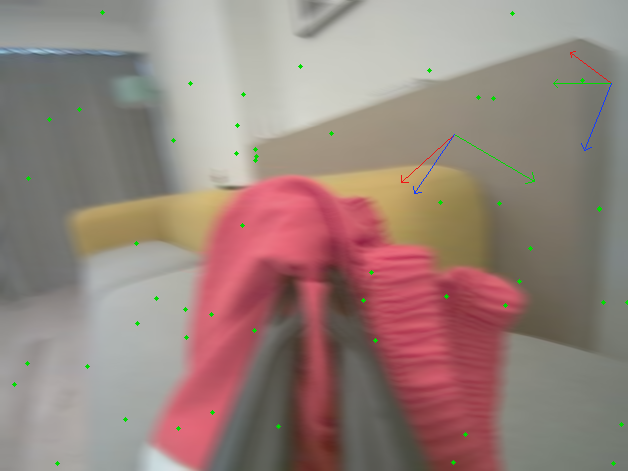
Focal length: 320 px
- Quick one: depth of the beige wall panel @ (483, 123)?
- The depth is 0.80 m.
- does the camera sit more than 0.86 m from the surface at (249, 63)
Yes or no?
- yes
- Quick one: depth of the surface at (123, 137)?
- Roughly 3.08 m.
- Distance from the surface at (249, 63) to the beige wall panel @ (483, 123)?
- approx 1.43 m
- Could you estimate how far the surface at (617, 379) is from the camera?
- Roughly 0.43 m.
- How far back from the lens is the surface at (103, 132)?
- The depth is 2.98 m.
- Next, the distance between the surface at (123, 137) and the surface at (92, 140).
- Around 0.26 m.
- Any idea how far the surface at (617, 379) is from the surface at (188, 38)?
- Estimated: 2.59 m.
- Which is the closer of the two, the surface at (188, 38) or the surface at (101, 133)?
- Looks like the surface at (188, 38).
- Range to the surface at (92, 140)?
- It's 2.93 m away.
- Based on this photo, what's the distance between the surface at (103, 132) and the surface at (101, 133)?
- Looks like 0.02 m.
